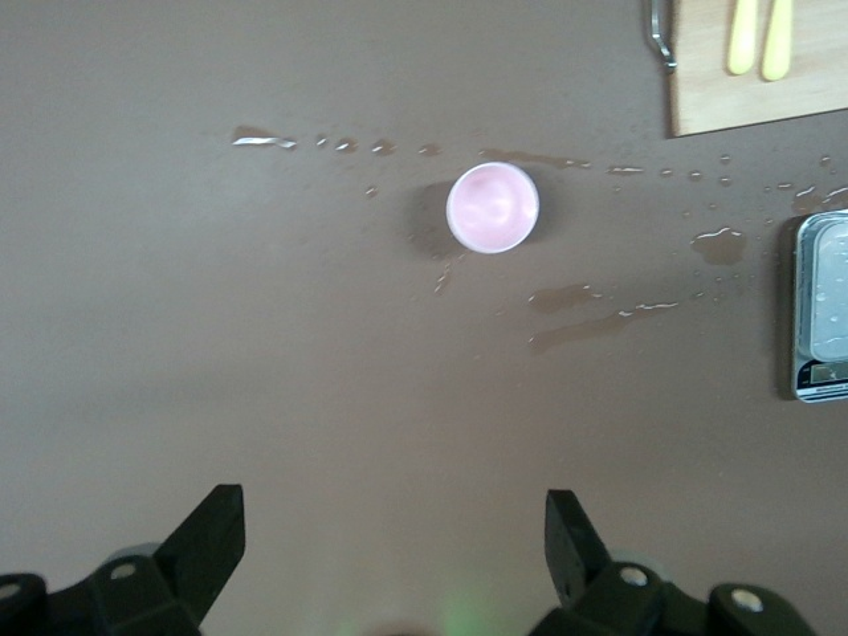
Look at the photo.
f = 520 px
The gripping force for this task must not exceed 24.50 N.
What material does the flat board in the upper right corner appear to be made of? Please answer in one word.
Wood

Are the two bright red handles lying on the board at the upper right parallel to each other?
The handles are pale yellow, not red.

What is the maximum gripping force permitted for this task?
24.50 N

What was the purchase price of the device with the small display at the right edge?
The photo cannot show its price.

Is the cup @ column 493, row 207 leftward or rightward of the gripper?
right

